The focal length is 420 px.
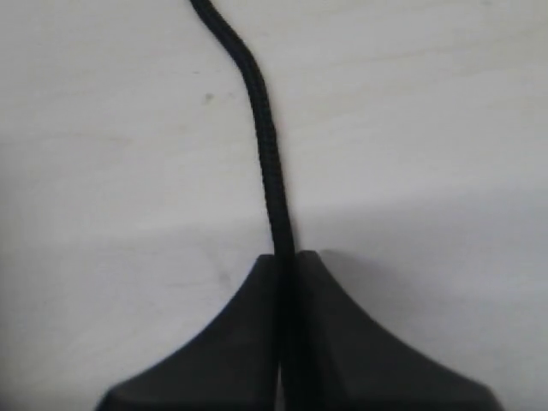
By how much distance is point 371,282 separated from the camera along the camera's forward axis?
11.6 centimetres

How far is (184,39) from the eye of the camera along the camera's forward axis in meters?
0.14

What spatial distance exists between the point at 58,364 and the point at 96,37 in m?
0.11

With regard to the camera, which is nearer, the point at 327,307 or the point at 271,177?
the point at 327,307

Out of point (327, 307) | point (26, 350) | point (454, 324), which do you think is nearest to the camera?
point (327, 307)

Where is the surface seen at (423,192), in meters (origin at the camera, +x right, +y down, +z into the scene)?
(0.042, 0.001, 0.117)

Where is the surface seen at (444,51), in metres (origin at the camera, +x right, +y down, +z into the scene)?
(0.049, -0.039, 0.121)

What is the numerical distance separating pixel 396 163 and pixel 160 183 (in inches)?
2.87

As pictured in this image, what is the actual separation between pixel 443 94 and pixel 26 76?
14.1 centimetres

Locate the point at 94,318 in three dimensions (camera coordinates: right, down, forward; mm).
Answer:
(-57, 41, 135)

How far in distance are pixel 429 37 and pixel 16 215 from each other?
146 millimetres

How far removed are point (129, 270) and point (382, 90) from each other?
0.10 meters

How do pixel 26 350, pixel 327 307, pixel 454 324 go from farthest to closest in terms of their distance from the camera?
1. pixel 26 350
2. pixel 454 324
3. pixel 327 307

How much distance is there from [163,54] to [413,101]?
0.268ft

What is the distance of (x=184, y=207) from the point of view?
0.13 m

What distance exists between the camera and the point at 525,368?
4.16 inches

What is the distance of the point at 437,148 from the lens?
11.9 cm

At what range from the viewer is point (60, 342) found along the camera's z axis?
136mm

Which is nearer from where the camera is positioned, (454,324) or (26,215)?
(454,324)

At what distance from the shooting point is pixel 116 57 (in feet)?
0.48

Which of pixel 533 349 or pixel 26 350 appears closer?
pixel 533 349

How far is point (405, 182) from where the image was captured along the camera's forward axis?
118 mm

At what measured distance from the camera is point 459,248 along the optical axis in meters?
0.12
